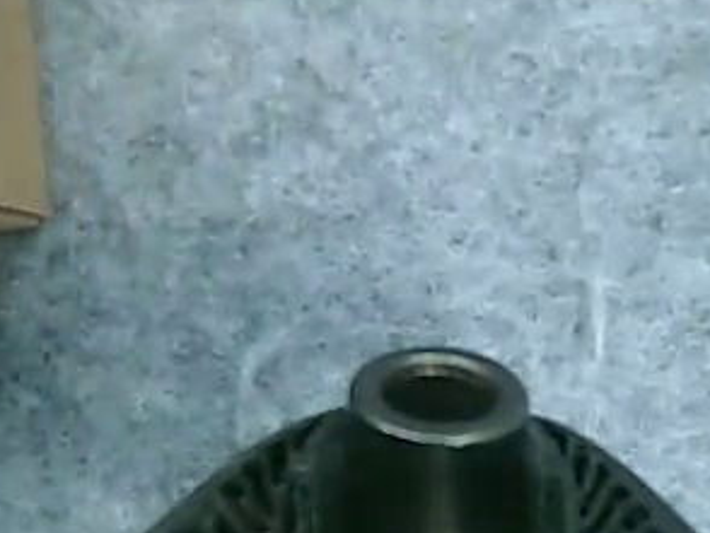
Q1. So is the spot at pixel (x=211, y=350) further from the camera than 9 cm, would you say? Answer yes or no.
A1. yes

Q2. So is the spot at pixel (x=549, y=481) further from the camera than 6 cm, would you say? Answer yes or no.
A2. yes

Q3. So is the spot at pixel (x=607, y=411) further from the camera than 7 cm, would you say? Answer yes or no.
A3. yes

